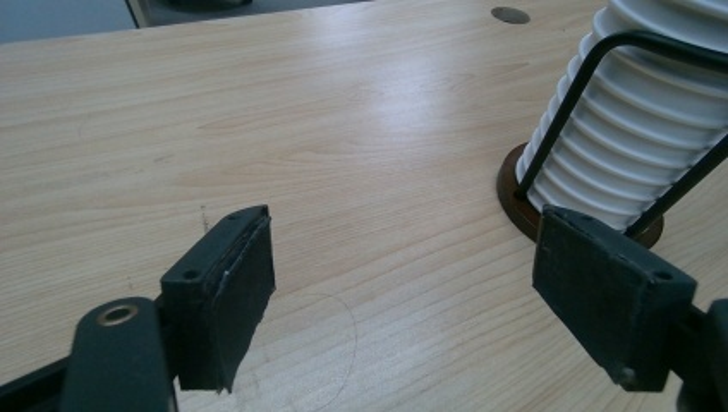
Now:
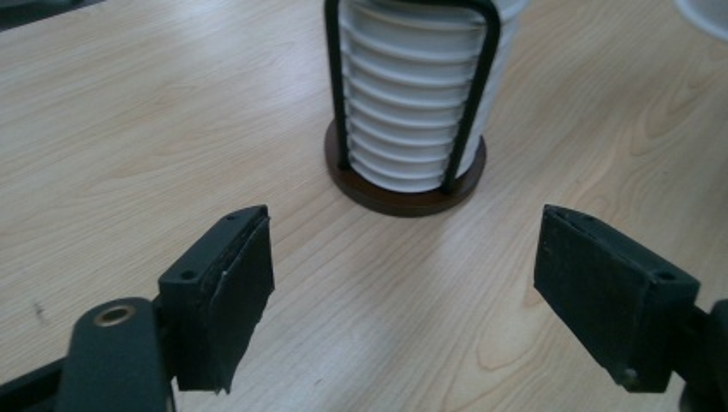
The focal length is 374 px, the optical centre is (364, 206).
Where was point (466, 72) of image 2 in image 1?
[707, 139]
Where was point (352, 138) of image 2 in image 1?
[545, 172]
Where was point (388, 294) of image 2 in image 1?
[547, 325]
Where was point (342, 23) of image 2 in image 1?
[596, 70]
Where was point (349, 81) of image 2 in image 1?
[572, 121]
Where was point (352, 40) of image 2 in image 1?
[598, 85]
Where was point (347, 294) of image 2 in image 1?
[507, 312]
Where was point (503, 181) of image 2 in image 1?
[675, 255]
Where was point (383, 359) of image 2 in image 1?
[537, 383]
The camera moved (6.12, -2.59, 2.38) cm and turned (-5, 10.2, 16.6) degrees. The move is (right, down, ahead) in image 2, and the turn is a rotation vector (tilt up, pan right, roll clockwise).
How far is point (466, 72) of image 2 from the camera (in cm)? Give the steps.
In image 1: (707, 139)
Lens distortion: small
With the camera's turn undone = (707, 139) rotated by (5, -10.2, -16.6) degrees = (576, 38)
Disparity in x = 576 - 466 = 110 px
Pixels from centre = 576 - 364 = 212 px
Depth = (focal length * move right - pixels from centre * move ahead) / disparity = (374 * 6.12 - 212 * 2.38) / 110 = (2288.88 - 504.56) / 110 = 1784.32 / 110 = 16.2 cm
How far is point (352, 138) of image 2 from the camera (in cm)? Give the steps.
In image 1: (545, 172)
Lens distortion: small
With the camera's turn undone = (545, 172) rotated by (5, -10.2, -16.6) degrees = (451, 103)
Disparity in x = 451 - 352 = 99 px
Pixels from centre = 451 - 364 = 87 px
Depth = (focal length * move right - pixels from centre * move ahead) / disparity = (374 * 6.12 - 87 * 2.38) / 99 = (2288.88 - 207.06) / 99 = 2081.82 / 99 = 21.0 cm
